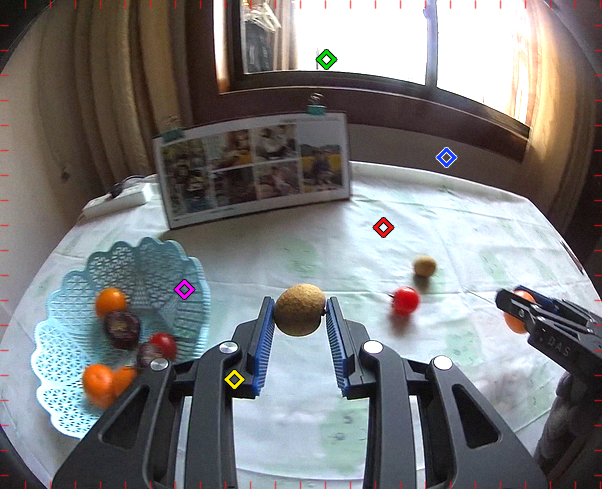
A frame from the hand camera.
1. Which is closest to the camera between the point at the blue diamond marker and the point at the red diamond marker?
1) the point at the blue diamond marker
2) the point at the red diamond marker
2
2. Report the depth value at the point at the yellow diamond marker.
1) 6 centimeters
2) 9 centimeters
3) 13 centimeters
1
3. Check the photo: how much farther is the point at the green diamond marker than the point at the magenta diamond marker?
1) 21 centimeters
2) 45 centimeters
2
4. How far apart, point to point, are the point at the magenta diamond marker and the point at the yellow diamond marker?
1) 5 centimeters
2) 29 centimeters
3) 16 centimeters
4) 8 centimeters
3
